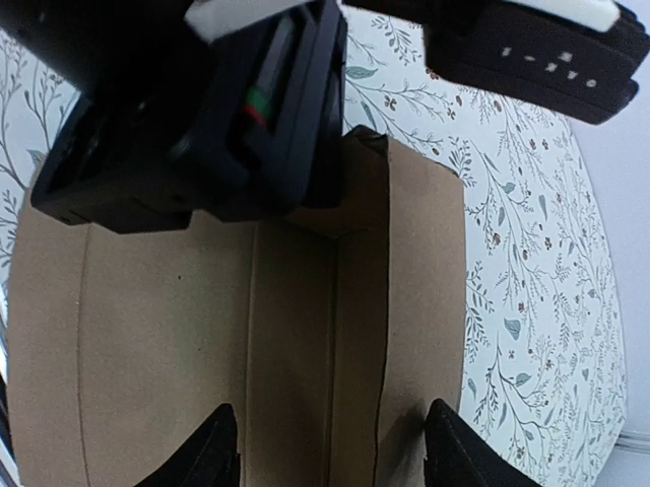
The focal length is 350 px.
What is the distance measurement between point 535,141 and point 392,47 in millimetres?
234

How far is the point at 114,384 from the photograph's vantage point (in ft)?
0.482

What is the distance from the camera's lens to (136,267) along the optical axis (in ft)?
0.533

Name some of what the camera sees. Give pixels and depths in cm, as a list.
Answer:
- creased panels (163, 345): 16.3 cm

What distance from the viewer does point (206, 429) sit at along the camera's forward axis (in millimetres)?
75

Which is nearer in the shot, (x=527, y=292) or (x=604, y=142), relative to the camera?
(x=527, y=292)

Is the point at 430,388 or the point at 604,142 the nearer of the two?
the point at 430,388

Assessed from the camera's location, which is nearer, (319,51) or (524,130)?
(319,51)

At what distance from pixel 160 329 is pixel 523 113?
1.499 ft

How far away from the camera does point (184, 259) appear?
174 millimetres

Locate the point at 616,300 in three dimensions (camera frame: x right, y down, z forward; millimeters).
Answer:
(518, 106, 461)

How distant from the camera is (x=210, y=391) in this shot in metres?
0.169

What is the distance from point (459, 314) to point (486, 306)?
197mm

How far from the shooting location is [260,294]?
0.624ft

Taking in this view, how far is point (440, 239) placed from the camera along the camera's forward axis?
113 millimetres

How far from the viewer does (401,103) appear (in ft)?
0.909

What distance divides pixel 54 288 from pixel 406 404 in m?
0.173

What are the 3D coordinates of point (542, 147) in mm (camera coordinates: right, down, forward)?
(287, -125, 387)
